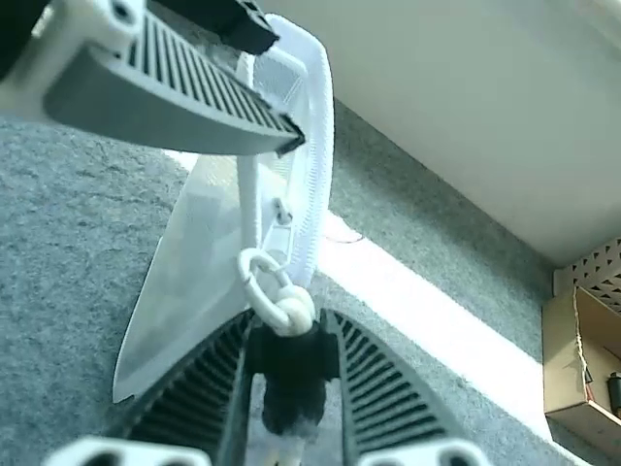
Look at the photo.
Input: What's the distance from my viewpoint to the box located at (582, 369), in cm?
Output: 42.4
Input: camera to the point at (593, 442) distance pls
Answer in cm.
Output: 43.3
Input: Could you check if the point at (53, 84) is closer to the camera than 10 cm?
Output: yep
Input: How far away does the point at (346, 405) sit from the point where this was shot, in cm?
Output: 8.8
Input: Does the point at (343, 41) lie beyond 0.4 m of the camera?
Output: yep
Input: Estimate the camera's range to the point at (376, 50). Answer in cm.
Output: 51.1
